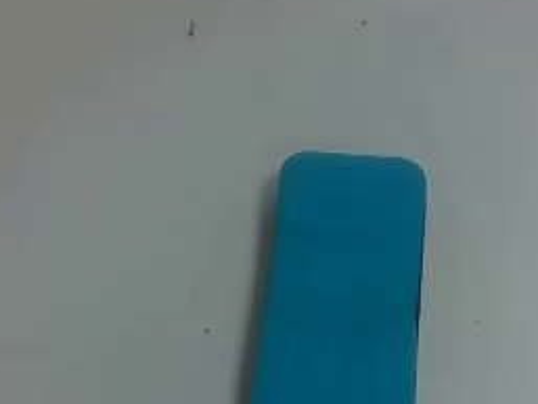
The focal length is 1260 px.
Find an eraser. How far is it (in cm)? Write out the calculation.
Position in the image: (338, 308)
Edge pixels: (263, 304), (419, 316)
Size in the image = √((419 - 263)² + (316 - 304)²) = 156 px
Physical size ≈ 4.9 cm
Depth = focal length × physical size / size in the image = 1260 × 4.9 / 156 = 39.6 cm
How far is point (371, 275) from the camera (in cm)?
40.3
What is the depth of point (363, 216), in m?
0.416
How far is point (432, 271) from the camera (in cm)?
42.7
